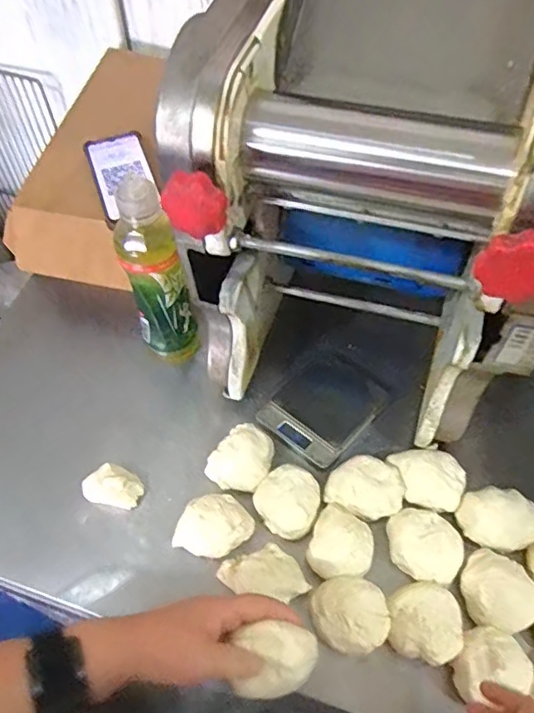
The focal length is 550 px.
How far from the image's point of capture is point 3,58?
107.5 centimetres

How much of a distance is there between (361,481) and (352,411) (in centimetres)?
10.3

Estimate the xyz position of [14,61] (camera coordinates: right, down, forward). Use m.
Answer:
(-0.455, -0.501, 1.072)

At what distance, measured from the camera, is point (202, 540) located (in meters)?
0.519

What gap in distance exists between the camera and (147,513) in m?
0.586

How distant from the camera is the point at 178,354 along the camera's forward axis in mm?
700

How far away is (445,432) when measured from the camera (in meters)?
0.566

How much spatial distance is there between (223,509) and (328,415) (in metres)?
0.175

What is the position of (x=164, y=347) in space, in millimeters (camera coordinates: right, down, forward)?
(-129, 0, 686)

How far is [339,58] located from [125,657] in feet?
1.613

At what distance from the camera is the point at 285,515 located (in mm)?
533

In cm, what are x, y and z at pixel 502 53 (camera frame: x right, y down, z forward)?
(16.6, -20.4, 44.2)

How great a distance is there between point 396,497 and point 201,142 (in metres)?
0.369

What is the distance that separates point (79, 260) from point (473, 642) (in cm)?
64.3

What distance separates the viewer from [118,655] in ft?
1.134

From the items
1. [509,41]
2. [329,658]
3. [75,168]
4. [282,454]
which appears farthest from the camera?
[75,168]

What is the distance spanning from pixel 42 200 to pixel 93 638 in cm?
60.8

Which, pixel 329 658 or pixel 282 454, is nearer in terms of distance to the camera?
pixel 329 658

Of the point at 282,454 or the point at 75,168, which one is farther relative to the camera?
the point at 75,168

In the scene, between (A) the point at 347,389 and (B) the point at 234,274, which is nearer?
(B) the point at 234,274

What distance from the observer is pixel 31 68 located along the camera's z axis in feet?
3.543

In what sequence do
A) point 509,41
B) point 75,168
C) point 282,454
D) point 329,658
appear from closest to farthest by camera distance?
point 509,41
point 329,658
point 282,454
point 75,168

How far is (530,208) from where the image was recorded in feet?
1.154
